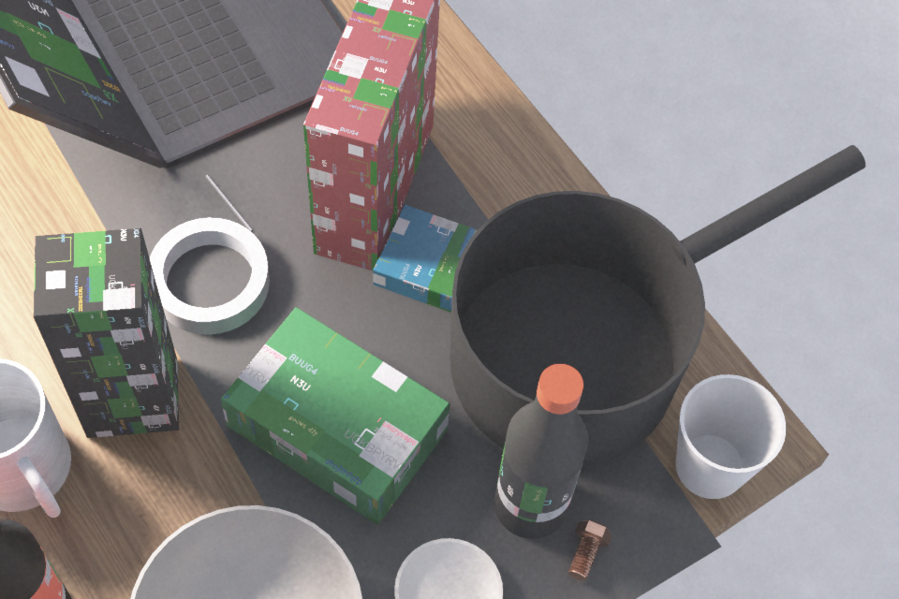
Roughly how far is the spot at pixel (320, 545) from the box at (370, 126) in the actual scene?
Roughly 0.32 m in a straight line.
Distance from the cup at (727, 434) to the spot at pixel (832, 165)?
About 0.24 m apart.
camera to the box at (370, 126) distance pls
Around 1.14 m.
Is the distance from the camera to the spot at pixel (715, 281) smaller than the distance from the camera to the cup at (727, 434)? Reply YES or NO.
NO
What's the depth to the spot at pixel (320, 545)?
1.14 m, roughly.
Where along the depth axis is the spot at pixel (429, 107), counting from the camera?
That's 1.33 m.
